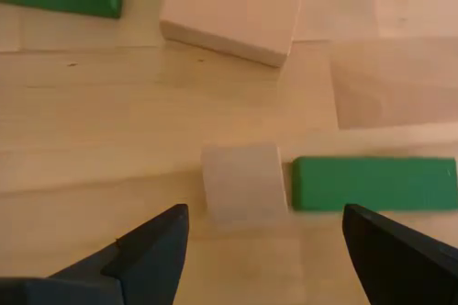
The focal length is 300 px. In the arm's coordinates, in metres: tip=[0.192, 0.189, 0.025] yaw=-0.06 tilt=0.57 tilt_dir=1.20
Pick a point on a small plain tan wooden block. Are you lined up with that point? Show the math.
Small plain tan wooden block: pixel (244, 182)
Where the gripper would land: (247, 220)
Offset right in the picture ≈ -0.002 m
Offset up in the picture ≈ 0.017 m
Picture right, in the arm's axes = (cos(yaw), sin(yaw)) = (cos(-0.06), sin(-0.06)) = (0.998, -0.060)
Picture up, in the arm's axes = (-sin(yaw), cos(yaw)) = (0.060, 0.998)
Move = offset right × picture right + offset up × picture up = -0.002 × (0.998, -0.060) + 0.017 × (0.060, 0.998) = (-0.001, 0.017) m
Goal = tip + move = (0.192, 0.189) + (-0.001, 0.017) = (0.191, 0.206) m
Length of the move = √((-0.001)² + 0.017²) = 0.017 m
Lined up (within 0.02 m)? 0.017 < 0.02, so yes
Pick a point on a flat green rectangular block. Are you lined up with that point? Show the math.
Flat green rectangular block: pixel (374, 184)
Where the gripper would land: (247, 220)
Offset right in the picture ≈ 0.065 m
Offset up in the picture ≈ 0.018 m
Picture right, in the arm's axes = (cos(yaw), sin(yaw)) = (cos(-0.06), sin(-0.06)) = (0.998, -0.060)
Picture up, in the arm's axes = (-sin(yaw), cos(yaw)) = (0.060, 0.998)
Move = offset right × picture right + offset up × picture up = 0.065 × (0.998, -0.060) + 0.018 × (0.060, 0.998) = (0.066, 0.014) m
Goal = tip + move = (0.192, 0.189) + (0.066, 0.014) = (0.258, 0.203) m
Length of the move = √(0.066² + 0.014²) = 0.067 m
Lined up (within 0.02 m)? 0.067 ≥ 0.02, so no
